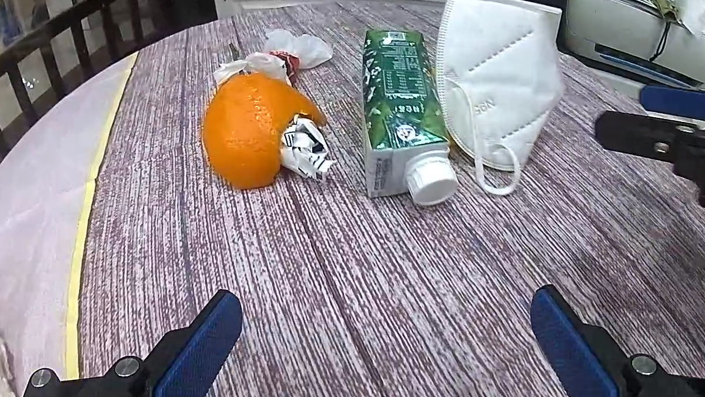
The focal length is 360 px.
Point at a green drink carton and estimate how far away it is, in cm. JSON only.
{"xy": [400, 111], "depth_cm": 20.1}
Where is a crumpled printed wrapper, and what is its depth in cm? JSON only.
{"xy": [306, 146], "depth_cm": 22.9}
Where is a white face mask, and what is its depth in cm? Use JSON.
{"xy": [503, 76], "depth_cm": 22.2}
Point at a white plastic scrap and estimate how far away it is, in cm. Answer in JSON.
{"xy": [297, 49], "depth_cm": 32.7}
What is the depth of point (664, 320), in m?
0.156
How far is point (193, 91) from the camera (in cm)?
32.8
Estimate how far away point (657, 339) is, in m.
0.148
